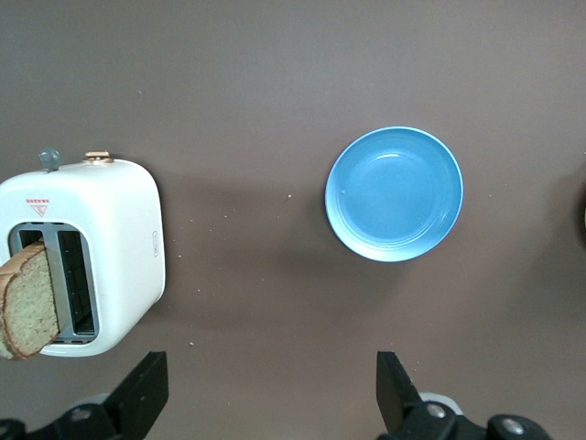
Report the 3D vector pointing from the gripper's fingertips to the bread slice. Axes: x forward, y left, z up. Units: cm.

(20.5, 27.0, -4.7)

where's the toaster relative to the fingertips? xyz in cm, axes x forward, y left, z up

(21.4, 20.8, 7.7)

